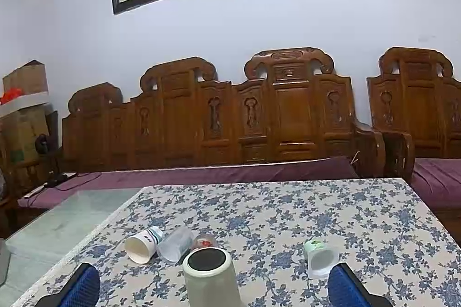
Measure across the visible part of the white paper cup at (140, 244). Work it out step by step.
True size ≈ 9.9 cm
Edge pixels: (130, 259), (155, 226)
Size in pixels = √((155 - 130)² + (259 - 226)²) = 41 px
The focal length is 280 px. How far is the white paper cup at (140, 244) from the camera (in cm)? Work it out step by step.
Depth = focal length · true size / size in pixels = 280 · 9.9 / 41 = 67.6 cm
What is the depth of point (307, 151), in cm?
152.6
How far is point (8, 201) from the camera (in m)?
1.67
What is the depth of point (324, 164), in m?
1.39
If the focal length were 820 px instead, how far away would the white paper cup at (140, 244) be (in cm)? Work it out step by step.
Depth = focal length · true size / size in pixels = 820 · 9.9 / 41 = 198.0 cm
